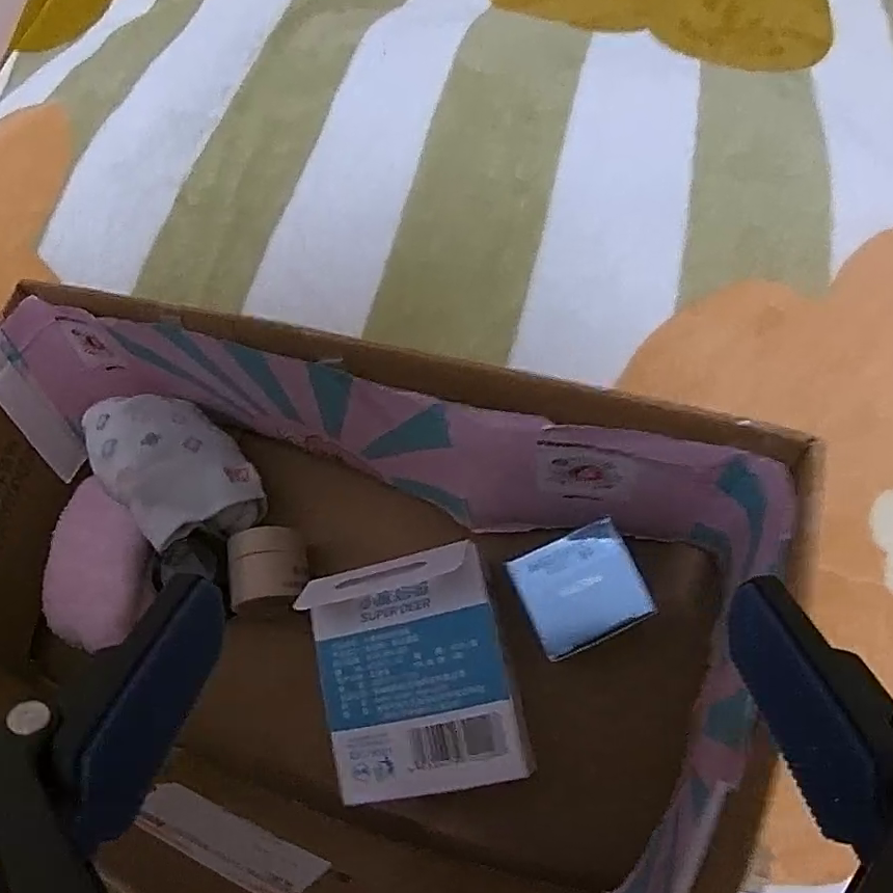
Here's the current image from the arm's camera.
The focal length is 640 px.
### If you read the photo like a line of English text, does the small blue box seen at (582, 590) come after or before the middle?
after

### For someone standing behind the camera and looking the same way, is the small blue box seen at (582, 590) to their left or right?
right

